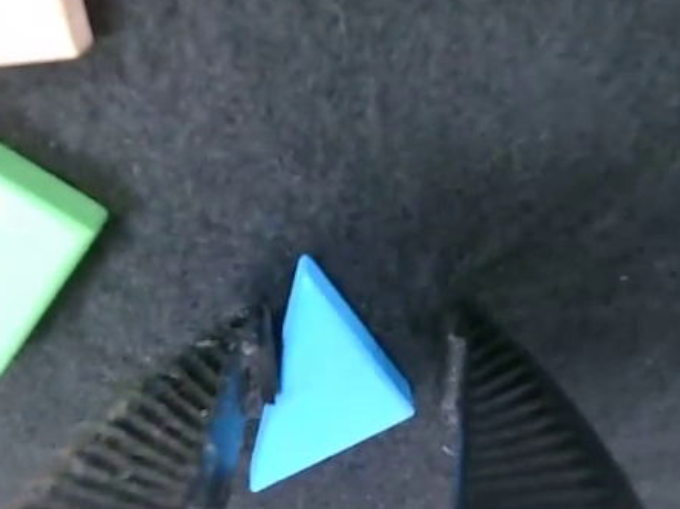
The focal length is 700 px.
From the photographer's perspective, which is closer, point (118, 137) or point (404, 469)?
point (118, 137)

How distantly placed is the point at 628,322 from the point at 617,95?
42 mm

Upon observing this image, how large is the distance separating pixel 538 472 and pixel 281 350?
5.0cm

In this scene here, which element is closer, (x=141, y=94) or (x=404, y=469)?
(x=141, y=94)

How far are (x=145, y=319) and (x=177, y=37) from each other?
0.166 ft

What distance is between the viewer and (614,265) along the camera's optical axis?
118mm

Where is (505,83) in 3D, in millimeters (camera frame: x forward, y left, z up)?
(102, -24, 25)

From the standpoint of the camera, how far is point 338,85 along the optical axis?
103 mm

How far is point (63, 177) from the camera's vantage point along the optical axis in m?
0.110

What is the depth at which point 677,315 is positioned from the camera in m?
0.124

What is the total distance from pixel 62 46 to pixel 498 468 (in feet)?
0.258

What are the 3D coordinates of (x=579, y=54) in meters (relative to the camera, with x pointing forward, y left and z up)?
(0.101, -0.034, 0.029)

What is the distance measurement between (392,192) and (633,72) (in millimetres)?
39

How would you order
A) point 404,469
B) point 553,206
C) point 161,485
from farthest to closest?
point 404,469, point 553,206, point 161,485

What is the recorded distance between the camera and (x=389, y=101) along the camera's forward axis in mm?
104

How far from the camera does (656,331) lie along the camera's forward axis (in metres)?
0.126

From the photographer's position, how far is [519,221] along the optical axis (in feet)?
0.373

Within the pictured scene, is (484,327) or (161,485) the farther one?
(484,327)

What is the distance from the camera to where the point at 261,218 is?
11.3 cm

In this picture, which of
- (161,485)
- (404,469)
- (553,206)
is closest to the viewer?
(161,485)

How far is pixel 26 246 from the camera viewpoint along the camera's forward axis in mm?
103

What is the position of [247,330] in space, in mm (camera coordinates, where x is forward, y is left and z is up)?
(119, 16, -13)

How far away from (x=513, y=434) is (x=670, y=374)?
50mm
